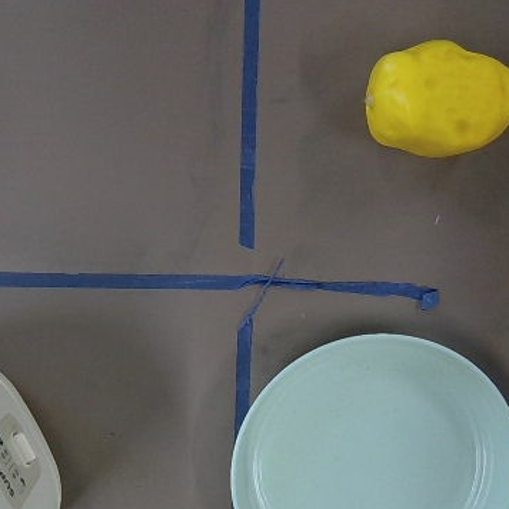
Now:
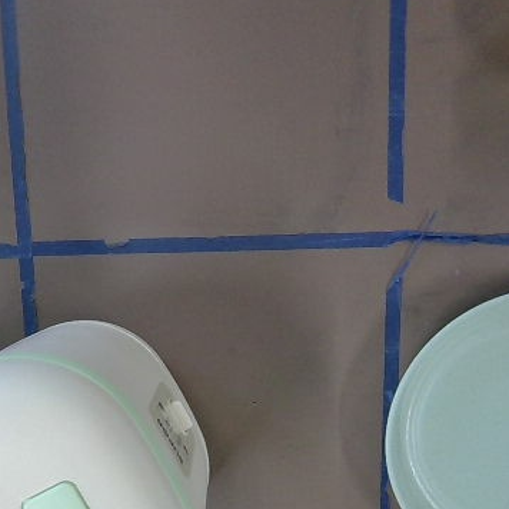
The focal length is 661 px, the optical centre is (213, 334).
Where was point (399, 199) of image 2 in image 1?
[250, 245]
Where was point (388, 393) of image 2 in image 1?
[238, 428]
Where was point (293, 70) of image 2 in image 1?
[152, 120]
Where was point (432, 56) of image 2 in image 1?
[280, 115]
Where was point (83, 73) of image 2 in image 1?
out of view
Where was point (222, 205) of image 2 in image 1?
[82, 243]
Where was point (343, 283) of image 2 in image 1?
[198, 323]
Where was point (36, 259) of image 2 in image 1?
out of view
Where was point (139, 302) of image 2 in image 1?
[0, 333]
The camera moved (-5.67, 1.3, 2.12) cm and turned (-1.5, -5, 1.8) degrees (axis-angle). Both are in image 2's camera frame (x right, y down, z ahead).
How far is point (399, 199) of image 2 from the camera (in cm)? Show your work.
Match in image 1: (250, 245)
Lens distortion: small
Without the rotation = (250, 245) rotated by (1.5, 5, -1.8) degrees = (305, 224)
Shift in x = 305 − 399 = -94 px
Pixels from centre = 305 − 213 = 92 px
Depth = (focal length × move right − pixels from centre × move ahead) / shift = (661 × (-5.67) − 92 × 2.12) / (-94) = (-3747.87 − 195.04) / (-94) = -3942.91 / (-94) = 41.9 cm
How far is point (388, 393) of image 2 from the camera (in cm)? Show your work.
Match in image 1: (238, 428)
Lens distortion: small
Without the rotation = (238, 428) rotated by (1.5, 5, -1.8) degrees = (299, 409)
Shift in x = 299 − 388 = -89 px
Pixels from centre = 299 − 213 = 86 px
Depth = (focal length × move right − pixels from centre × move ahead) / shift = (661 × (-5.67) − 86 × 2.12) / (-89) = (-3747.87 − 182.32) / (-89) = -3930.19 / (-89) = 44.2 cm
